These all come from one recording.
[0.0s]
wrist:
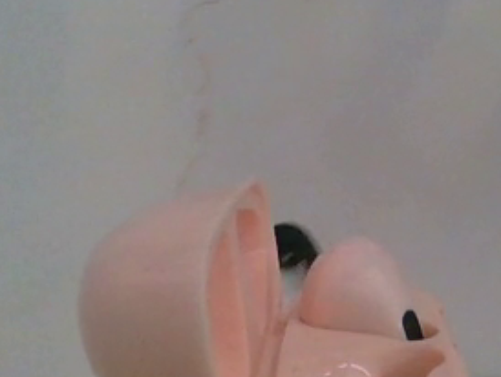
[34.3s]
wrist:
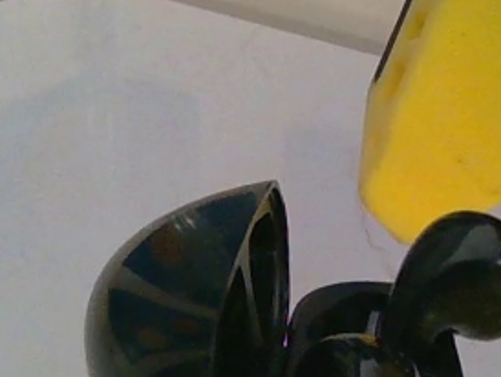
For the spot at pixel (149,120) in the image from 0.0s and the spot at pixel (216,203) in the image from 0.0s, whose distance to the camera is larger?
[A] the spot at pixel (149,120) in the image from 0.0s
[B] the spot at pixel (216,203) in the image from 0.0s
A
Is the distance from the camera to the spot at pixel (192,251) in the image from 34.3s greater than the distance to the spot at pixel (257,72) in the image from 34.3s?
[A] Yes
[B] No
B
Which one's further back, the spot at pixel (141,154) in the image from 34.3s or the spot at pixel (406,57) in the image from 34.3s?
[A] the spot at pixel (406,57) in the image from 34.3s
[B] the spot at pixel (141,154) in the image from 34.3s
B
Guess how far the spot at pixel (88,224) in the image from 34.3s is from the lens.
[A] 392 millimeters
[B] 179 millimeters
A
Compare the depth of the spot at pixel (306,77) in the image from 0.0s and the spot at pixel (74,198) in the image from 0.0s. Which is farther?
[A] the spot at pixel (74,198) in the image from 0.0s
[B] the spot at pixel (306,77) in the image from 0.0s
B
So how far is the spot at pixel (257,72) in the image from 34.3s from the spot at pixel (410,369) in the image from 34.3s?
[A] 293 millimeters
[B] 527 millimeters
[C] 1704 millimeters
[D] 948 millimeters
B
